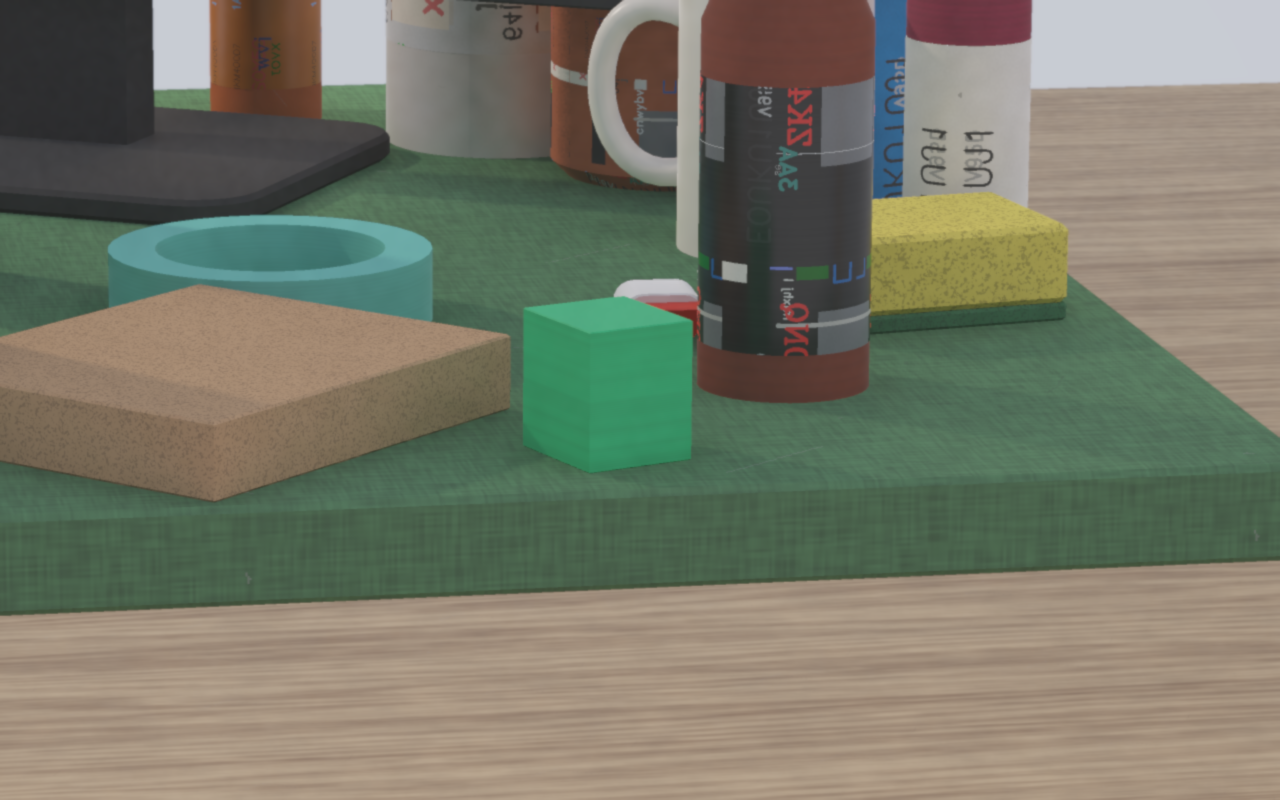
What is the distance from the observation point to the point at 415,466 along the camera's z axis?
1.62m

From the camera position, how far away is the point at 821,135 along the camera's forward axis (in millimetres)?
1681

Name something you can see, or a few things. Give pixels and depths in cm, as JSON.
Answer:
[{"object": "box", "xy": [235, 389], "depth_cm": 160.6}]

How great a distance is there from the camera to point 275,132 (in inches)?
81.94

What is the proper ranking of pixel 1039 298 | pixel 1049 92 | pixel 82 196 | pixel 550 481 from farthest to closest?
pixel 1049 92 > pixel 82 196 > pixel 1039 298 > pixel 550 481

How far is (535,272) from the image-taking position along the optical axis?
1885mm

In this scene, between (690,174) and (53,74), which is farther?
(53,74)

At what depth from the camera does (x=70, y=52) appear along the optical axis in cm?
205.3

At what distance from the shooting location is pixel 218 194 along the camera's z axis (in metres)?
1.96

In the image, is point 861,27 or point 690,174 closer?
point 861,27

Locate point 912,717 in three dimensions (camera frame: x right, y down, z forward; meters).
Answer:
(0.202, 0.236, 4.068)

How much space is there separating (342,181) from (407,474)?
448 millimetres

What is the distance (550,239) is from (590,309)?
0.31 meters

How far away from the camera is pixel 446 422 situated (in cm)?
166.0

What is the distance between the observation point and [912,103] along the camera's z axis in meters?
1.88

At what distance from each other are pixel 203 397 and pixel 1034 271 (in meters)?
0.34

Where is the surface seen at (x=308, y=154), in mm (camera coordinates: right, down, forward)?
(-123, -91, 2038)

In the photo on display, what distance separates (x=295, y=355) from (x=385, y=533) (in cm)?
9.4
